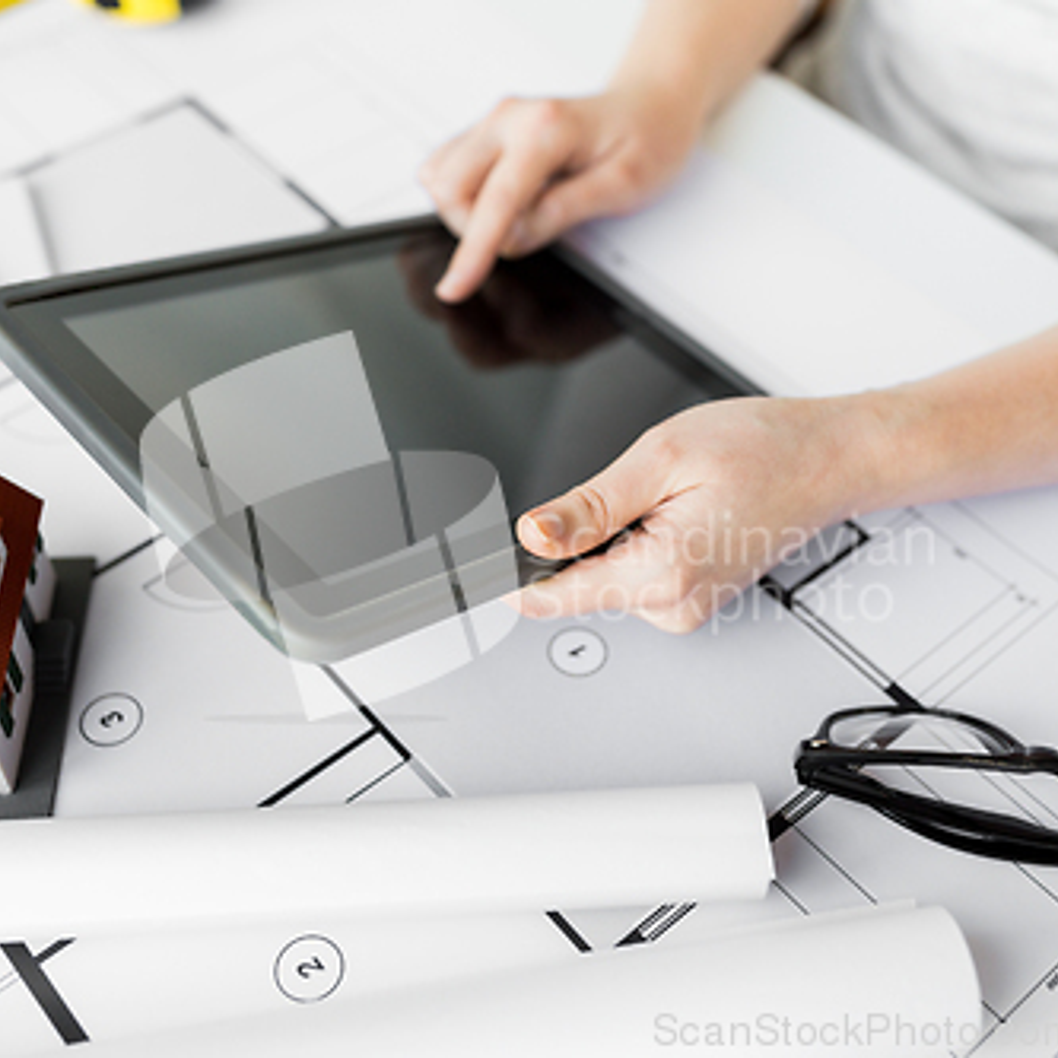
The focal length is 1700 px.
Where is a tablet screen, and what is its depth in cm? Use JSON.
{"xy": [411, 351], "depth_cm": 56.1}
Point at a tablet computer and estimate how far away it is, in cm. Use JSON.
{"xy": [351, 411], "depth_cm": 52.4}
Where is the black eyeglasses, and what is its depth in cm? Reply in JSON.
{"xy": [1024, 821], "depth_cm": 49.3}
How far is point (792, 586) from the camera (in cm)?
54.8
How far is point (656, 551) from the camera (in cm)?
51.1
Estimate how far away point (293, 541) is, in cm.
48.2
